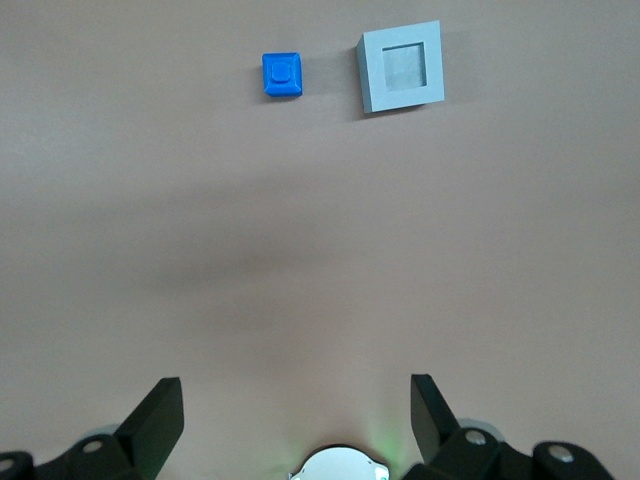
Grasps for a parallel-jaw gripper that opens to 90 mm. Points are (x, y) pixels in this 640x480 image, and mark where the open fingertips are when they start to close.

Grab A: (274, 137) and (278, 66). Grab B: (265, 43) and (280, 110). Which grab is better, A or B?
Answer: B

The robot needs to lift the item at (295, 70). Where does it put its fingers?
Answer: [[257, 78], [310, 74]]

